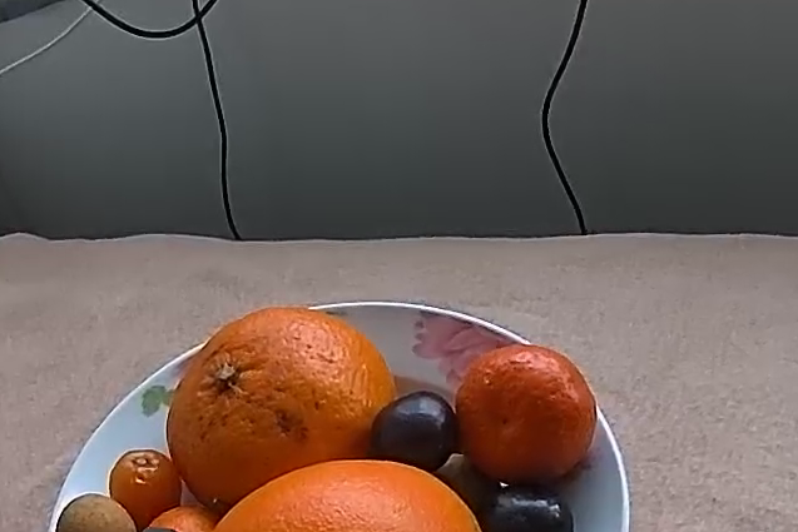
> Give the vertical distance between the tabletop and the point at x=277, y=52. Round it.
Measured up from the tabletop, the point at x=277, y=52 is at 6 cm.
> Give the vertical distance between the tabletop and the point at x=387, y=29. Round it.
Relative to the tabletop, the height of the point at x=387, y=29 is 7 cm.
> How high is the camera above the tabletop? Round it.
The camera is 20 cm above the tabletop.
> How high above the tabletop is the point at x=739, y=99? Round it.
The point at x=739, y=99 is 2 cm above the tabletop.
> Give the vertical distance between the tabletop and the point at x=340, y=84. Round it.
Relative to the tabletop, the height of the point at x=340, y=84 is 3 cm.
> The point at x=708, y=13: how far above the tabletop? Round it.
The point at x=708, y=13 is 7 cm above the tabletop.
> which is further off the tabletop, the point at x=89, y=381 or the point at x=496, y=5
The one that's higher is the point at x=496, y=5.
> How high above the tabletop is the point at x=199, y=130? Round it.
Measured up from the tabletop, the point at x=199, y=130 is at 0 cm.
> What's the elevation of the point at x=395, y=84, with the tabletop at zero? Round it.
Measured up from the tabletop, the point at x=395, y=84 is at 3 cm.
